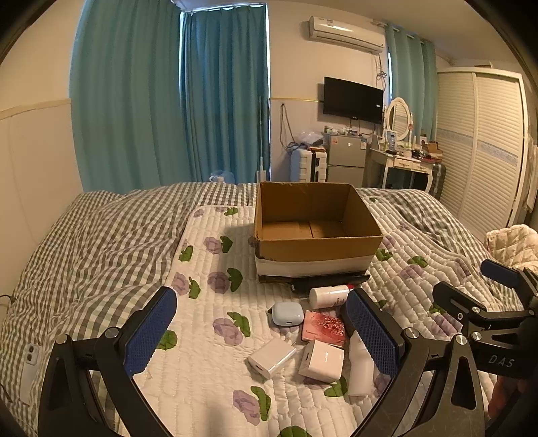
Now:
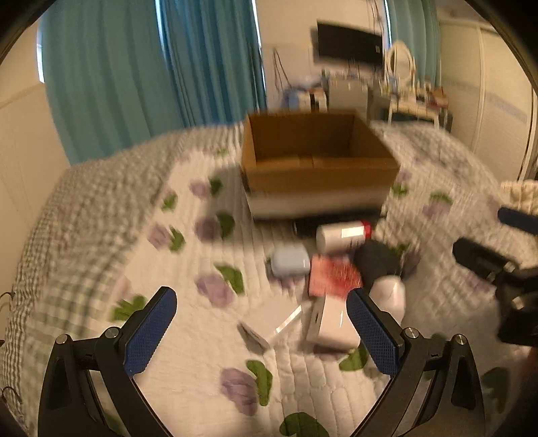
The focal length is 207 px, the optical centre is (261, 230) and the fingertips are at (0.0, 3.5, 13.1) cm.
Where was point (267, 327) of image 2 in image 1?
[268, 361]
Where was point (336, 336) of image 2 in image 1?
[322, 371]
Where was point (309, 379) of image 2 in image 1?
[300, 402]
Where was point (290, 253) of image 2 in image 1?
[287, 307]
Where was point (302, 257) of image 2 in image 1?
[297, 310]
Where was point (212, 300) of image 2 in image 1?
[225, 339]
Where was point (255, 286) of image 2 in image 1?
[259, 331]
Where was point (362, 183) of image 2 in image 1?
[350, 253]
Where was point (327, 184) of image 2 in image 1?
[321, 254]
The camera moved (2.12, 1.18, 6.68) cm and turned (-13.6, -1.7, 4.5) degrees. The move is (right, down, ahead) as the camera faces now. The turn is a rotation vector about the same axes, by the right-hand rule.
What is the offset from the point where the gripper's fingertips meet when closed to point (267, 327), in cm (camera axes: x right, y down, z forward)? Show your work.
Same point in image 1: (268, 361)
Lens distortion: too large to triangulate
Depth by eye ≈ 18.7 cm
Right of the camera ≈ 0.7 cm
Down from the camera ≈ 9.6 cm
From the fingertips = (right, down, depth) - fingertips = (0.7, 9.6, 18.7) - (0.0, 3.5, 13.1) = (0.7, 6.1, 5.6) cm
Would closing now pinch that exact spot? no
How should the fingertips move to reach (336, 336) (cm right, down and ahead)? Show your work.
Same point in image 1: (322, 371)
Lens distortion: too large to triangulate
Depth by eye ≈ 17.1 cm
Right of the camera ≈ 7.3 cm
Down from the camera ≈ 10.2 cm
From the fingertips = (right, down, depth) - fingertips = (7.3, 10.2, 17.1) - (0.0, 3.5, 13.1) = (7.3, 6.7, 4.0) cm
Would closing now pinch that exact spot? no
